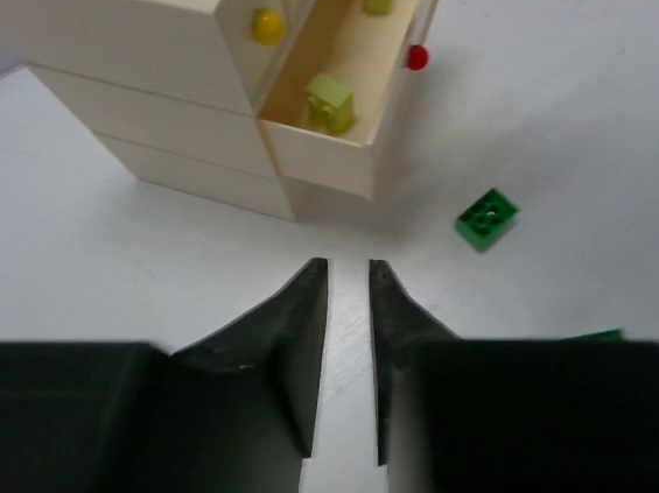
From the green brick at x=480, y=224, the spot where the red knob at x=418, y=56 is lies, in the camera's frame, 6 cm left, 13 cm up and 6 cm back.
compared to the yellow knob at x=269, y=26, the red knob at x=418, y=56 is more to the right in this shot.
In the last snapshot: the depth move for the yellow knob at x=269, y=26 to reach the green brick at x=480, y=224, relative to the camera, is farther
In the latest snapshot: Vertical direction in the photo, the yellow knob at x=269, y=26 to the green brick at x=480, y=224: down.
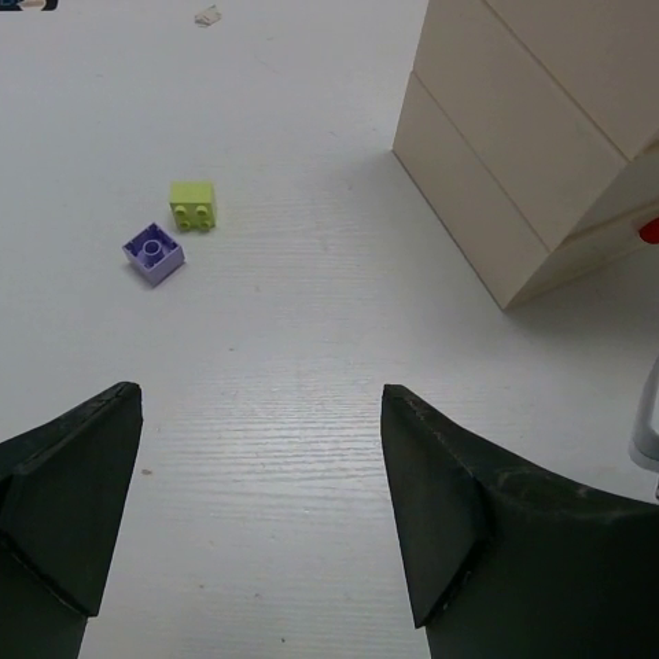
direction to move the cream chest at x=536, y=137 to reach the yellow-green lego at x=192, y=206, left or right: left
